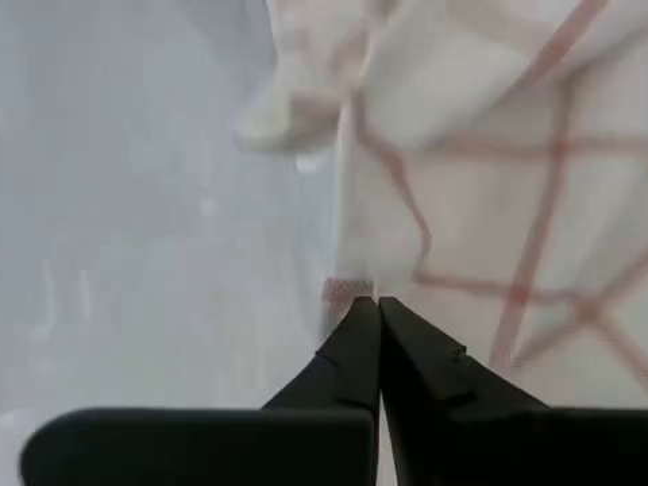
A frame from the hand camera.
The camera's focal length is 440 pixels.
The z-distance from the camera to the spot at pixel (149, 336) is 0.219m.
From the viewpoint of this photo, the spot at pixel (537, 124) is 0.185m away.
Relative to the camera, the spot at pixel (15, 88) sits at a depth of 0.283m.
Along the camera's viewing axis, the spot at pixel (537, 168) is 0.184m out.
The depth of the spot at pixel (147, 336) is 0.219m.
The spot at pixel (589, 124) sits 0.179m from the camera.
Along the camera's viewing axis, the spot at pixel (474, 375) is 0.065m out.
